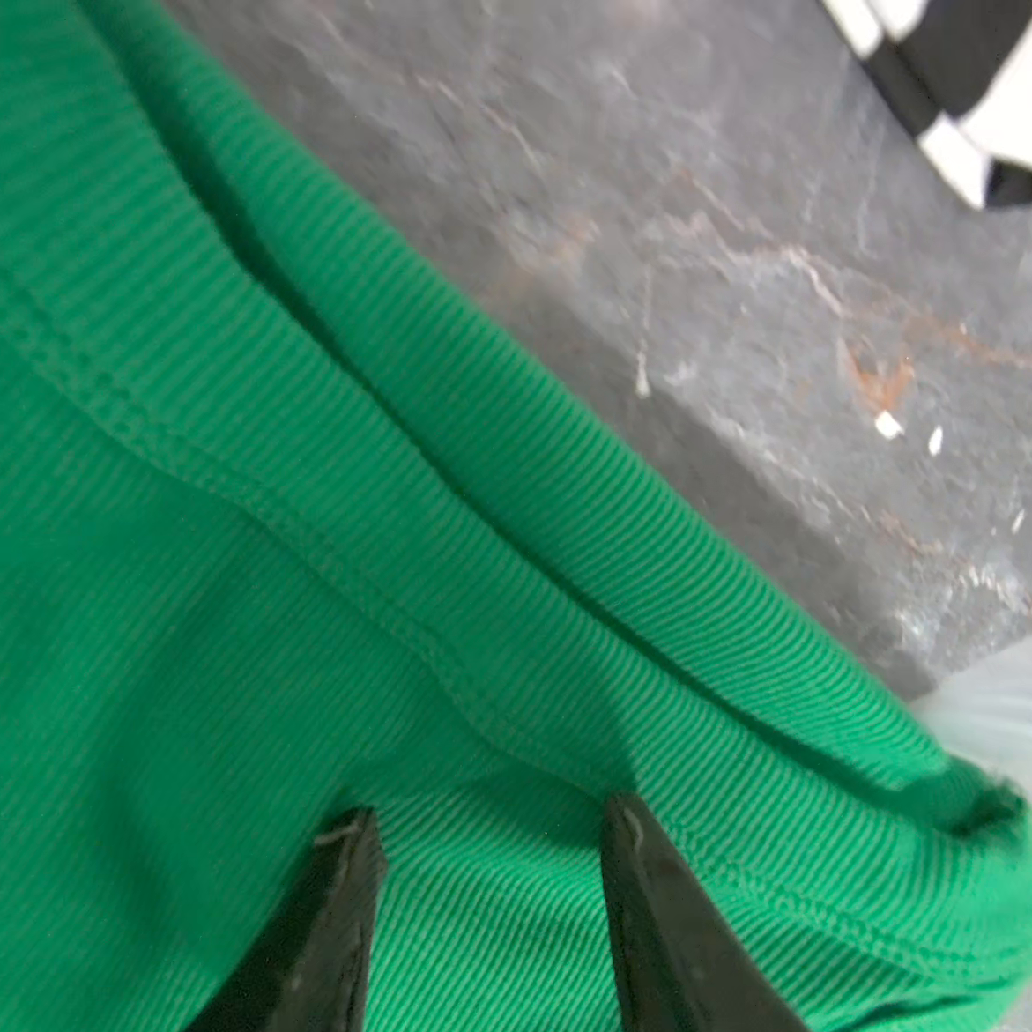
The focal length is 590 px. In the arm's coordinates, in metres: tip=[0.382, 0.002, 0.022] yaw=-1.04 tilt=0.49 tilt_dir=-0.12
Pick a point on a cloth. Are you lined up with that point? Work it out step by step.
Cloth: pixel (147, 545)
Spot straight below the gripper: (489, 850)
Gap right in the picture ≈ -0.047 m
Gap up in the picture ≈ 0.048 m
Picture right, in the arm's axes = (cos(yaw), sin(yaw)) = (cos(-1.04), sin(-1.04)) = (0.506, -0.862)
Picture up, in the arm's axes = (-sin(yaw), cos(yaw)) = (0.862, 0.506)
Move = gap right × picture right + gap up × picture up = -0.047 × (0.506, -0.862) + 0.048 × (0.862, 0.506) = (0.018, 0.065) m
New position = tip + move = (0.382, 0.002) + (0.018, 0.065) = (0.400, 0.067) m
Length of the move = √(0.018² + 0.065²) = 0.067 m
Lined up (within 0.02 m)? 0.067 ≥ 0.02, so no
